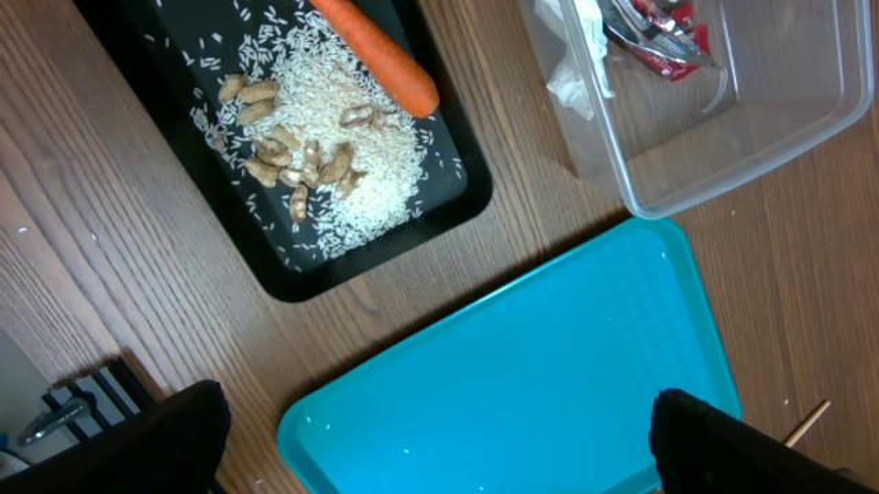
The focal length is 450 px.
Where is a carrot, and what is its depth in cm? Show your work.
Location: (398, 73)
Endpoints: (364, 63), (391, 40)
Size in the image = sqrt((391 - 364)**2 + (63 - 40)**2) = 35 px
Actual size ~ 2.4 cm
Depth = focal length * actual size / size in the image = 450 * 2.4 / 35 = 30.9 cm
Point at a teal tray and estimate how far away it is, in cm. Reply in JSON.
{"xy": [501, 405], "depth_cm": 43.2}
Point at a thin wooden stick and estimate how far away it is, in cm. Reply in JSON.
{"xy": [816, 413], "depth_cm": 51.4}
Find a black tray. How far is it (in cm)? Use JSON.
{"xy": [297, 275], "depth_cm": 36.0}
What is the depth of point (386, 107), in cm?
33.2
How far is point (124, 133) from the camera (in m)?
0.311
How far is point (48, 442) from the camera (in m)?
0.340
